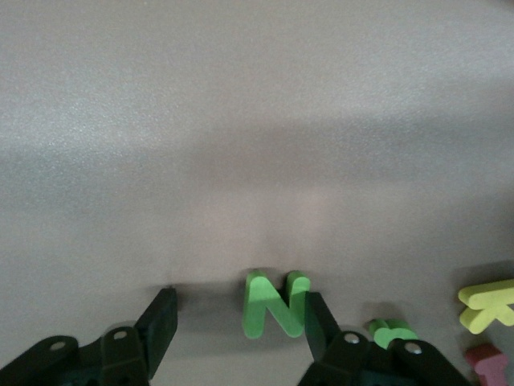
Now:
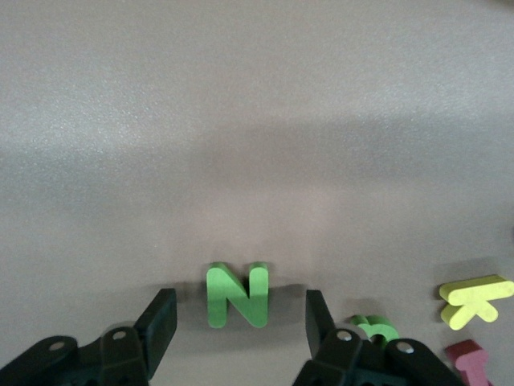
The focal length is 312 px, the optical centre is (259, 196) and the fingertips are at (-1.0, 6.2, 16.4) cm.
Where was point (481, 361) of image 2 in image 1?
[500, 365]
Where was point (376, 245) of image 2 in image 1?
[394, 248]
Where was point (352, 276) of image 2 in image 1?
[370, 279]
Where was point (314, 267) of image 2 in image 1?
[328, 269]
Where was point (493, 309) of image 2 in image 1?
[512, 312]
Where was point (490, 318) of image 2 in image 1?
[509, 322]
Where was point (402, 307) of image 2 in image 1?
[421, 311]
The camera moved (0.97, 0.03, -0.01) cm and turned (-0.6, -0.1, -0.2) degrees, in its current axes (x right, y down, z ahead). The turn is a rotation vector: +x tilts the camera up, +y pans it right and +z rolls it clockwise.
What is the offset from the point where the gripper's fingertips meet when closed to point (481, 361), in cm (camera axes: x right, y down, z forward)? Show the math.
In image 1: (500, 365)
Lens distortion: small
Without the rotation = (500, 365) rotated by (0.6, 0.1, 0.2) degrees = (499, 362)
Shift in x = 499 − 481 = 18 px
Pixels from centre = 499 − 259 = 240 px
Depth = (focal length × move right − pixels from centre × move ahead) ÷ shift = (312 × 0.97 − 240 × (-0.01)) ÷ 18 = (302.64 − (-2.4)) ÷ 18 = 305.04 ÷ 18 = 16.9 cm
Right of the camera = (x − centre x) × depth ÷ focal length = (481 − 259) × 16.9 ÷ 312 = 12.0 cm
Down from the camera = (y − centre y) × depth ÷ focal length = (361 − 196) × 16.9 ÷ 312 = 8.9 cm
Offset = (right, down, depth) − fingertips = (12.0, 8.9, 16.9) − (-1.0, 6.2, 16.4) = (13.0, 2.7, 0.5) cm
Between the fingers? no
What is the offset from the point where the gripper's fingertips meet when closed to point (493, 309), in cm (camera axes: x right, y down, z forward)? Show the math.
In image 1: (512, 312)
Lens distortion: small
Without the rotation = (512, 312) rotated by (0.6, 0.1, 0.2) degrees = (512, 309)
Shift in x = 512 − 493 = 19 px
Pixels from centre = 512 − 259 = 253 px
Depth = (focal length × move right − pixels from centre × move ahead) ÷ shift = (312 × 0.97 − 253 × (-0.01)) ÷ 19 = (302.64 − (-2.53)) ÷ 19 = 305.17 ÷ 19 = 16.1 cm
Right of the camera = (x − centre x) × depth ÷ focal length = (493 − 259) × 16.1 ÷ 312 = 12.1 cm
Down from the camera = (y − centre y) × depth ÷ focal length = (309 − 196) × 16.1 ÷ 312 = 5.8 cm
Offset = (right, down, depth) − fingertips = (12.1, 5.8, 16.1) − (-1.0, 6.2, 16.4) = (13.1, -0.4, -0.3) cm
Between the fingers? no
